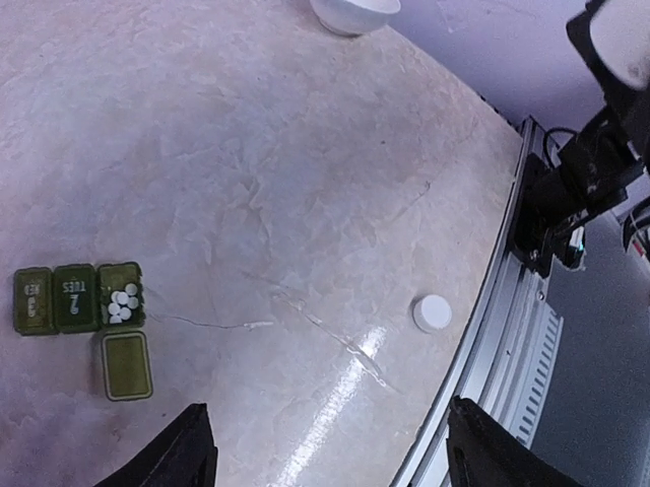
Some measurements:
Q: in the gripper's frame, how should the end effector translate to align with the white bowl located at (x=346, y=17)? Answer in cm. -> 2.5 cm to the right / 16.6 cm up
I need to know whether the small white cap located at (x=432, y=311) is less than 50 cm from the hand's fingertips. -> yep
How far back from the lens is the white bowl? Answer in cm. -> 36.3 cm
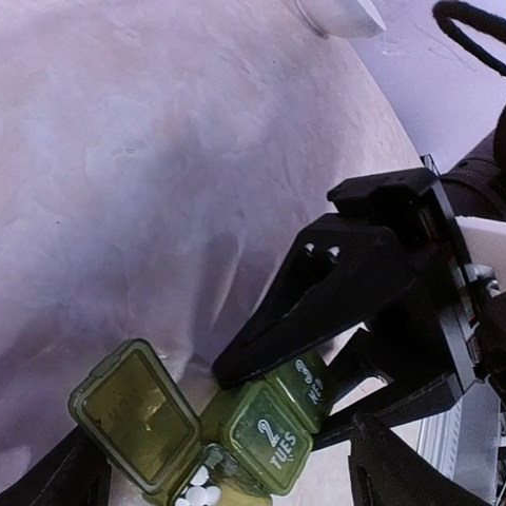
Q: in the gripper's frame, how should the end effector translate to align with the lid located at (x=130, y=405)? Answer in cm. -> 2.5 cm to the left / 1.3 cm up
I need to know whether the white bowl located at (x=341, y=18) is less than 20 cm from the hand's fingertips. -> nope
How far back from the lens is the lid located at (x=130, y=405)? Answer in cm. -> 8.8 cm
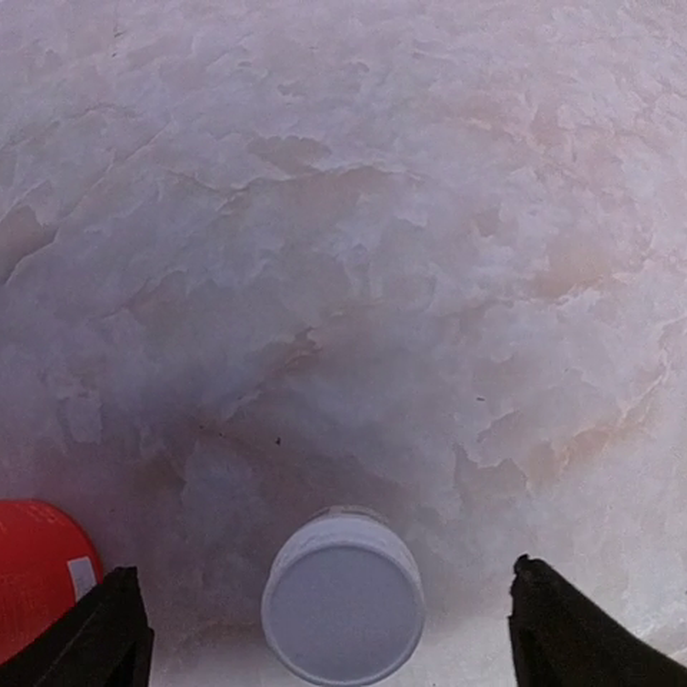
I need to know whether the lid located at (x=344, y=614) is less than 4 cm from the hand's fingertips. -> yep
